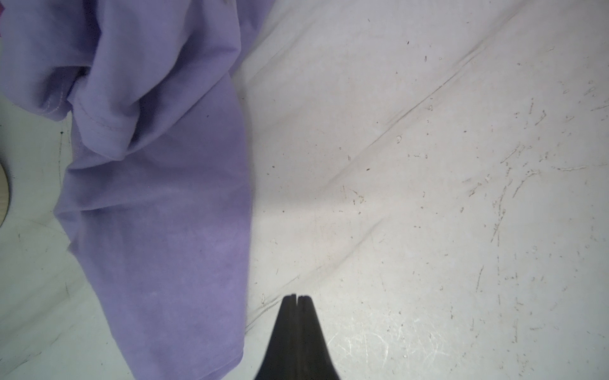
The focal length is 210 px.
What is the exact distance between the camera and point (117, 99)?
113mm

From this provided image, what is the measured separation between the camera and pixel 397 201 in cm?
16.9

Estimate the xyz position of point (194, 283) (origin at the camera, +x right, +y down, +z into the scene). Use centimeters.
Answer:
(-7.8, 6.7, 15.8)

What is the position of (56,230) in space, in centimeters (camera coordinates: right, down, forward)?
(-23.4, 3.9, 20.4)

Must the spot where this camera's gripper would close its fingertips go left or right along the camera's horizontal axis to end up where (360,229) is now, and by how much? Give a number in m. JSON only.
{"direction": "right", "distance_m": 0.049}

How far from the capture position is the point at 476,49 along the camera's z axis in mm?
166

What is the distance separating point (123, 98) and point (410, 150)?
19.2cm

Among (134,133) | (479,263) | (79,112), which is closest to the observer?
(79,112)

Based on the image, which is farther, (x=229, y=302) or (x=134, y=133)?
(x=229, y=302)

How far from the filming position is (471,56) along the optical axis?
16.6cm

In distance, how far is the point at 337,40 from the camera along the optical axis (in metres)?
0.178

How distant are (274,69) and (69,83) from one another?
14.8 centimetres

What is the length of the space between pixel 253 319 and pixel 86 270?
0.401ft

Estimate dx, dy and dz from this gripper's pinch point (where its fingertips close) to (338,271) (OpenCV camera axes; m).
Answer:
(0.031, 0.013, 0.077)

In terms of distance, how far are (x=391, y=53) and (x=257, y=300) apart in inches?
8.66

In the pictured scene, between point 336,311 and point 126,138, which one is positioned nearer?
point 126,138

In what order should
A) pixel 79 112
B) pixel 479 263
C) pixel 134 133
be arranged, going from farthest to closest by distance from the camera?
1. pixel 479 263
2. pixel 134 133
3. pixel 79 112

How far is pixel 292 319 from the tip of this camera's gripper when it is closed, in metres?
0.018

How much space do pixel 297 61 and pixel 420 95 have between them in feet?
0.338

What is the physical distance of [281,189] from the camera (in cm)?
17.9

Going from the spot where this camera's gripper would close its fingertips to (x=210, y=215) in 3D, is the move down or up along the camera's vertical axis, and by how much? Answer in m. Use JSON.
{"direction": "up", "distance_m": 0.030}

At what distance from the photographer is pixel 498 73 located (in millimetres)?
164

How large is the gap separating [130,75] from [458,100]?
8.62 inches

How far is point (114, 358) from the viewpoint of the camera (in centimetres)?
19.3

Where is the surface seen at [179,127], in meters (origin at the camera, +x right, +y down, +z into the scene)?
(-0.093, -0.043, 0.164)

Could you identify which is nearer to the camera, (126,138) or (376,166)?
(126,138)

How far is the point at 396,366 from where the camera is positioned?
166mm
